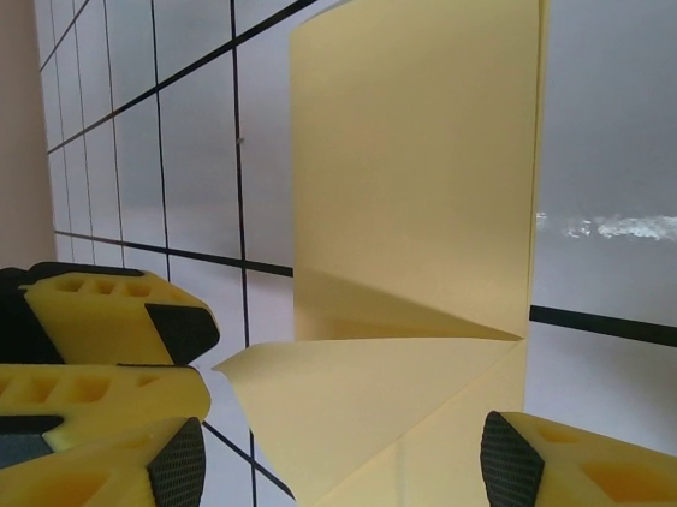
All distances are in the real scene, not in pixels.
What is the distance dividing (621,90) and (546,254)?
3.7 cm

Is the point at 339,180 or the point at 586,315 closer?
the point at 586,315

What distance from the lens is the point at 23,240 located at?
62.3 cm

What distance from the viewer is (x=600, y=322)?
103mm

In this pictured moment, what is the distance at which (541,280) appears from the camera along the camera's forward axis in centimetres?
11.2

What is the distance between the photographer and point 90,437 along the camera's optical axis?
10.7cm

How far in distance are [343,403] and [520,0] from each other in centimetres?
13.5

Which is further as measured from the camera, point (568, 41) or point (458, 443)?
point (458, 443)

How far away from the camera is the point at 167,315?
163mm

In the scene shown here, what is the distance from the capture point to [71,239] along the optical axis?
0.533m

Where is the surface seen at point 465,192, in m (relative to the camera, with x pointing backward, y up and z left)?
(-0.127, 0.016, -0.034)

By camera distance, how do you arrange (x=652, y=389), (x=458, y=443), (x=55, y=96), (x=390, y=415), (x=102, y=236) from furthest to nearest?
(x=55, y=96) → (x=102, y=236) → (x=390, y=415) → (x=458, y=443) → (x=652, y=389)

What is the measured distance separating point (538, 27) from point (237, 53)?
0.142 m

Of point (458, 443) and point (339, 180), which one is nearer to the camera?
point (458, 443)

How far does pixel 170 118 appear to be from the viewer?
0.913 feet

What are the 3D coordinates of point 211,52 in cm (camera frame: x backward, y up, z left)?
(-23.2, 9.8, 6.2)

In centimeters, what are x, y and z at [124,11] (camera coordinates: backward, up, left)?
(-32.6, 16.6, 14.7)

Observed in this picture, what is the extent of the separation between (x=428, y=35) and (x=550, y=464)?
111 mm

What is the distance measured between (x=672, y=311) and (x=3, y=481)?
0.387ft

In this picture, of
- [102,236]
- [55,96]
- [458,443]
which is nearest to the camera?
[458,443]

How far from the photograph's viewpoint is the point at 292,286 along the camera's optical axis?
19.4cm

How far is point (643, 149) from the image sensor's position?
94mm

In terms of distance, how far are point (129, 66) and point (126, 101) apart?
0.079ft
